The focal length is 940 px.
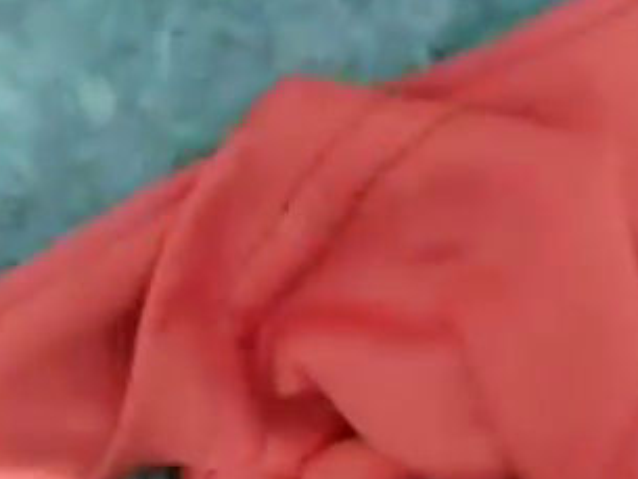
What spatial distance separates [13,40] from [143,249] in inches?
1.07

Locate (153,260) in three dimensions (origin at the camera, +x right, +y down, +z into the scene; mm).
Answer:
(-19, 2, 110)

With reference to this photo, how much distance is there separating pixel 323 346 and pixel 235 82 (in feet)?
0.11

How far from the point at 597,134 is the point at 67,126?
2.38 inches

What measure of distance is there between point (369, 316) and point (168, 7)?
0.04 metres

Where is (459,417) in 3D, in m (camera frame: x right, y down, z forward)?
(0.017, 0.022, 0.114)

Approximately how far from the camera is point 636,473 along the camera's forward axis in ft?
0.39

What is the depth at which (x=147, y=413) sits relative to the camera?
114 mm

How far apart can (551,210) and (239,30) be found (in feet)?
0.13

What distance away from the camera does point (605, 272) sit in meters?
0.11

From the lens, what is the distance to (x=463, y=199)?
0.364 feet

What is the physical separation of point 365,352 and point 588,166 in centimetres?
3.3

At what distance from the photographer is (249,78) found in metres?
0.11

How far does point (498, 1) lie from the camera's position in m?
0.11

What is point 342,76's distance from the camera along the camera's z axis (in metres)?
0.11

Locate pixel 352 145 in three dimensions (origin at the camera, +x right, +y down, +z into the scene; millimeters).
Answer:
(4, -11, 108)

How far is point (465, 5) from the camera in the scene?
0.11m

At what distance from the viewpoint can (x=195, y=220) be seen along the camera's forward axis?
0.356ft
